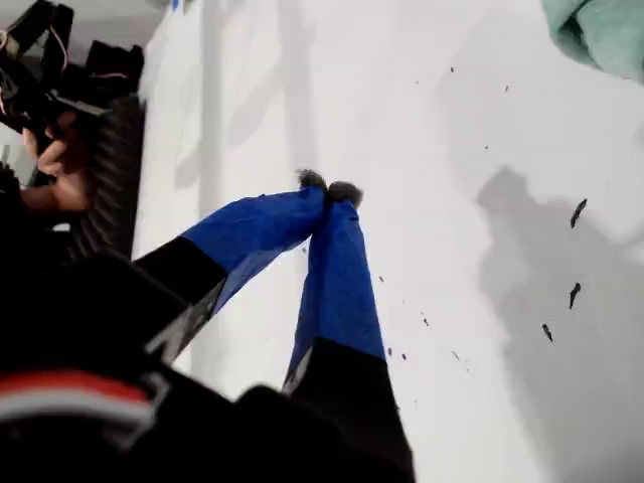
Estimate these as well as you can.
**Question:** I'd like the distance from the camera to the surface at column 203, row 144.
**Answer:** 46.1 centimetres

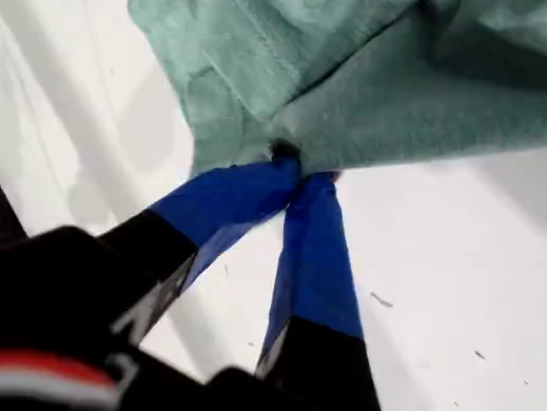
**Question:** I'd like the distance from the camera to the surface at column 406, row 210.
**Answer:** 24.4 centimetres

